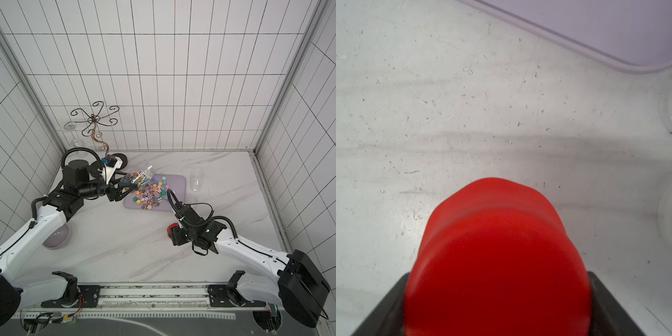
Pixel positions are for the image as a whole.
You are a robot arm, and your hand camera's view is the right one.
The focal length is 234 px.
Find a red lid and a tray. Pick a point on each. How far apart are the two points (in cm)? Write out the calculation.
Red lid: pixel (495, 261), depth ~ 7.0 cm
Tray: pixel (644, 15), depth ~ 15.6 cm
Offset across the image ~ 15.2 cm
Depth offset = 15.6 - 7.0 = 8.6 cm
Straight-line distance = sqrt(offset across the image**2 + depth offset**2) = sqrt(15.2**2 + 8.6**2) = 17.5 cm
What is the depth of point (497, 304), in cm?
7.1
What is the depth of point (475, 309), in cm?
7.1
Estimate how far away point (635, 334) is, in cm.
6.5
